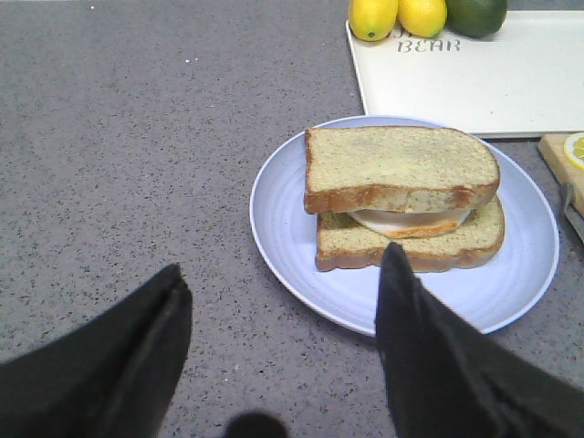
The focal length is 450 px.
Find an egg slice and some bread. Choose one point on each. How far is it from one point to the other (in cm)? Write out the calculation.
Egg slice: pixel (396, 225), depth ~ 32.8 cm
Bread: pixel (408, 169), depth ~ 32.5 cm
Gap across the image ~ 4.2 cm
Depth gap = 32.8 - 32.5 = 0.3 cm
Straight-line distance = sqrt(gap across the image**2 + depth gap**2) = sqrt(4.2**2 + 0.3**2) = 4.2 cm
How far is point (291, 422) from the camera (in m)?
0.266
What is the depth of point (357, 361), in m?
0.291
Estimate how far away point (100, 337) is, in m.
0.079
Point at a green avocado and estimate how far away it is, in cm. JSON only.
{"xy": [477, 18], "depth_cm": 55.2}
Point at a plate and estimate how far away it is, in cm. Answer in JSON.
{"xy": [491, 294], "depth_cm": 31.7}
